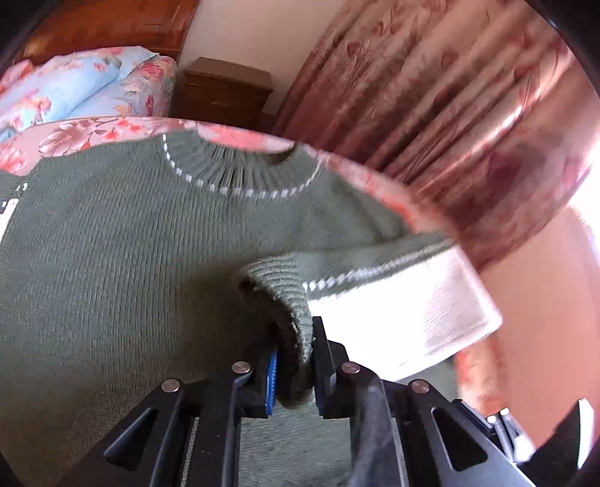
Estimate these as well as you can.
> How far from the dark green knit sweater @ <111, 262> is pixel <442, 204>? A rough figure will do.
About 584 millimetres.
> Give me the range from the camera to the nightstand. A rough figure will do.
About 898 millimetres.
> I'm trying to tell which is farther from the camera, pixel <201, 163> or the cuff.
Pixel <201, 163>.
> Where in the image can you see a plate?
No plate in view, so I can't say.
